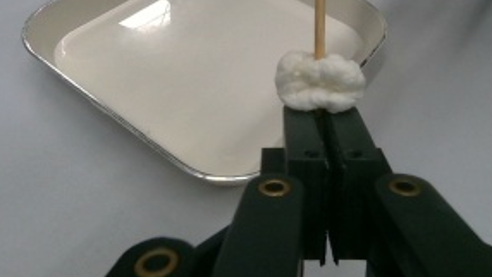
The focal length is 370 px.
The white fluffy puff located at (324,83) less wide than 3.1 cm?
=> yep
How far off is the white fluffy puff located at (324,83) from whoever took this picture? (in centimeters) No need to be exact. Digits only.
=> 10
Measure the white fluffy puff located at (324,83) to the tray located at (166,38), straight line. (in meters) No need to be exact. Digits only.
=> 0.13
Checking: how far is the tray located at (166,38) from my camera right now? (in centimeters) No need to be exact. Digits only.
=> 21
